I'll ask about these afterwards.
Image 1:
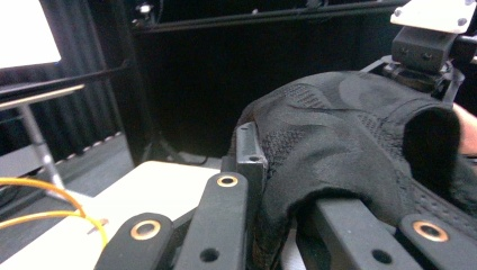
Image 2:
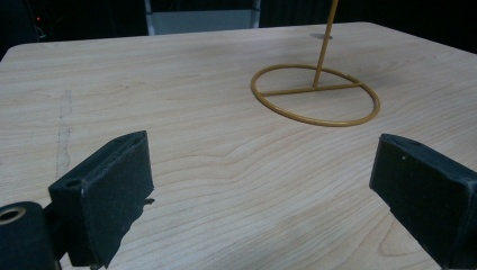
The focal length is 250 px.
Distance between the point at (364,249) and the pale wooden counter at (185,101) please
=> 0.21 m
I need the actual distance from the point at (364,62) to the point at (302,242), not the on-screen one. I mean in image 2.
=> 0.37 m
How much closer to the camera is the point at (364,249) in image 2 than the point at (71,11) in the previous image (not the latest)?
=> 1.91 m
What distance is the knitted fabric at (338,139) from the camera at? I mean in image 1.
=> 0.08 m
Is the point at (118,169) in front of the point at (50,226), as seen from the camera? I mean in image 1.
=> No
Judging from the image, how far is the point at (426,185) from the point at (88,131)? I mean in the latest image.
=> 0.24 m
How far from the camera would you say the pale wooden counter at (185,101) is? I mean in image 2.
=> 0.27 m
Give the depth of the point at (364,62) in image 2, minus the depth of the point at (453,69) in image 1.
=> 0.19 m
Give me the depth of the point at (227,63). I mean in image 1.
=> 1.27 m
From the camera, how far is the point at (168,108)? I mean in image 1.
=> 1.56 m
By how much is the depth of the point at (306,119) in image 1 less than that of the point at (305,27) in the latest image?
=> 0.50 m
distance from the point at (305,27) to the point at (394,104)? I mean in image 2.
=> 0.37 m
